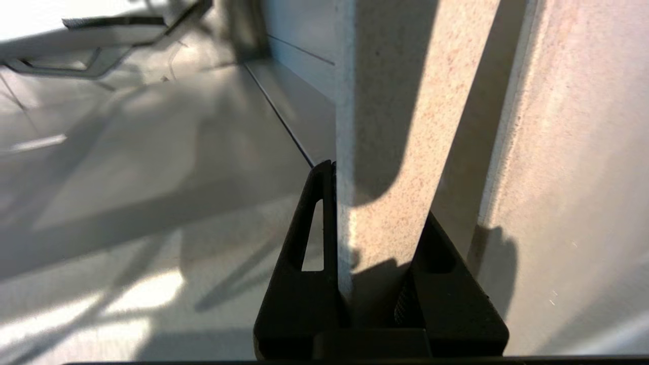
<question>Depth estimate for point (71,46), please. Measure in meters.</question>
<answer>0.586</answer>
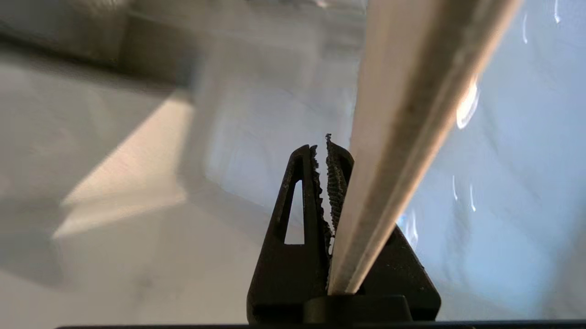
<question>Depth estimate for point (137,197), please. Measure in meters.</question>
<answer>0.423</answer>
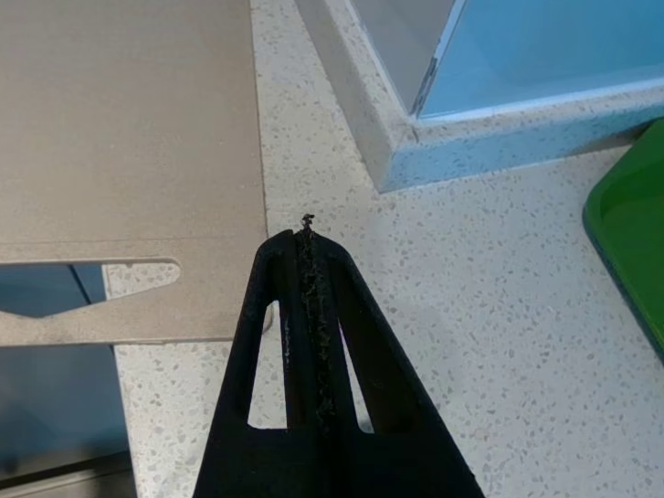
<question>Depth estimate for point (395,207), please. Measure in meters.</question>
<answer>0.367</answer>
